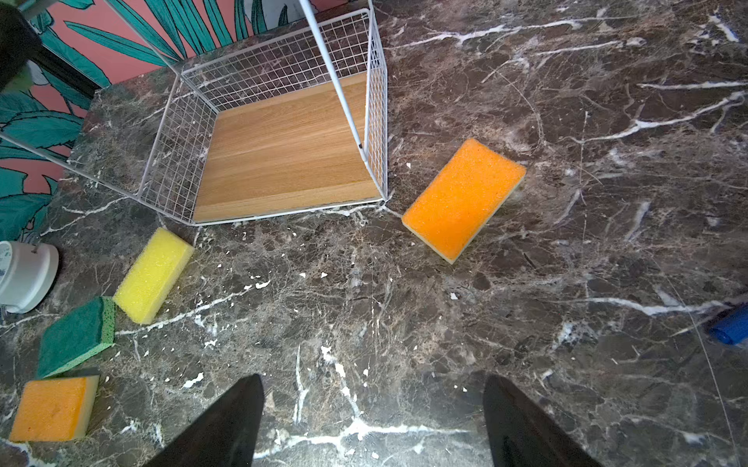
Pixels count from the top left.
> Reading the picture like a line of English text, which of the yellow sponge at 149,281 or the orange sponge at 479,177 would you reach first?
The yellow sponge.
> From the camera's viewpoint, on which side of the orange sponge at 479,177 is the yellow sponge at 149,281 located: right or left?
Left.
